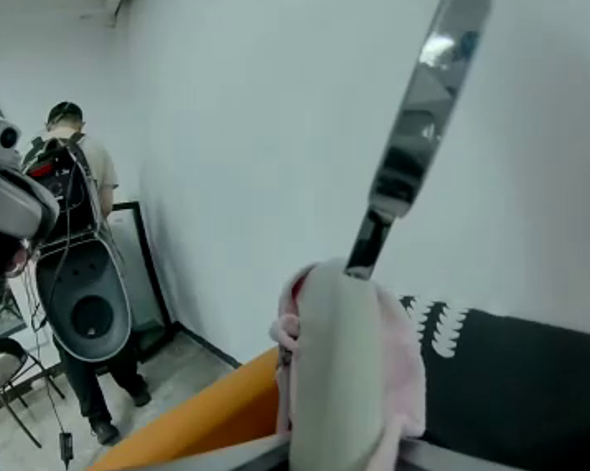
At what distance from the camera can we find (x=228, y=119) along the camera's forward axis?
0.813m

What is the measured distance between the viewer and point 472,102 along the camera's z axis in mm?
353

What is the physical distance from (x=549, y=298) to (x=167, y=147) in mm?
1459

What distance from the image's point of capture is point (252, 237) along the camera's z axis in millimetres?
807

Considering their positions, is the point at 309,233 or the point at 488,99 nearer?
the point at 488,99

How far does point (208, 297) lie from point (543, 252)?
119.1 cm

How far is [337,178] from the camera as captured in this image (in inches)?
22.43

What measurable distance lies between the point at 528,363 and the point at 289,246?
60.6cm

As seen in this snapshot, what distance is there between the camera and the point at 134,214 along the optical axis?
5.159 ft

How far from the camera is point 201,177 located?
97.0cm

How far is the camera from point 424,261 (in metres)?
0.445

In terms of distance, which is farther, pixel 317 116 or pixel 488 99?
pixel 317 116

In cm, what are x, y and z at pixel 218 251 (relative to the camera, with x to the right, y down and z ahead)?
(-30.1, 5.5, 97.2)

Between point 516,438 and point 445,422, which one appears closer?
point 516,438

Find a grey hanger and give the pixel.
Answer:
[335, 402]

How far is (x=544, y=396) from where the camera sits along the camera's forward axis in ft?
0.697

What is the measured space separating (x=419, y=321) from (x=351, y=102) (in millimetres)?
473

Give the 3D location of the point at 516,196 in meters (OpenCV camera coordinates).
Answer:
(0.352, -0.083, 0.319)
